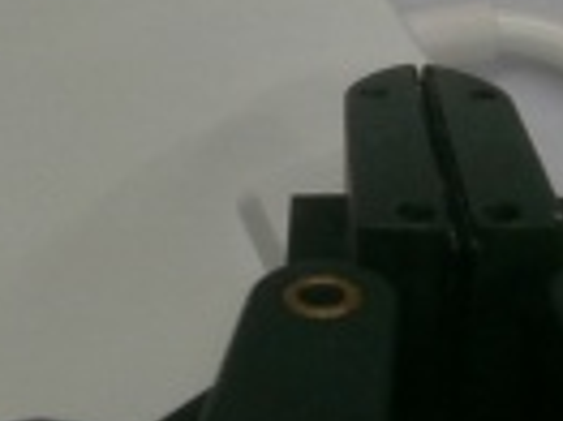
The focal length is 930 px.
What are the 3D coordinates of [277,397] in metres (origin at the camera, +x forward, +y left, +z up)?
(0.063, 0.000, -0.012)

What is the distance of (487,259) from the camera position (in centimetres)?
7.6

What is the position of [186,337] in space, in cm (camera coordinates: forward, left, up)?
(10.6, 1.0, -1.4)

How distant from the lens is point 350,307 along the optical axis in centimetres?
7.1

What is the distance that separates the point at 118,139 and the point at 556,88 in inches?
2.98

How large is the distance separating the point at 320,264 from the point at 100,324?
0.038 meters

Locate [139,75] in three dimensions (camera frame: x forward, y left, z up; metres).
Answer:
(0.120, 0.018, 0.018)

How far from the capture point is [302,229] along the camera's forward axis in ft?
0.284

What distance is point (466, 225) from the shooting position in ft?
0.254

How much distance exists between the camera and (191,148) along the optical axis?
0.379 feet

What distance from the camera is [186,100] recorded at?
0.119m

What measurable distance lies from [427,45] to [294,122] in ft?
0.126

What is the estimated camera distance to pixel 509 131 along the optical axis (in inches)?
3.49

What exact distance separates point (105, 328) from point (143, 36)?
0.131ft

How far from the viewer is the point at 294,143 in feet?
0.383

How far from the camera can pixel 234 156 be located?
11.5cm
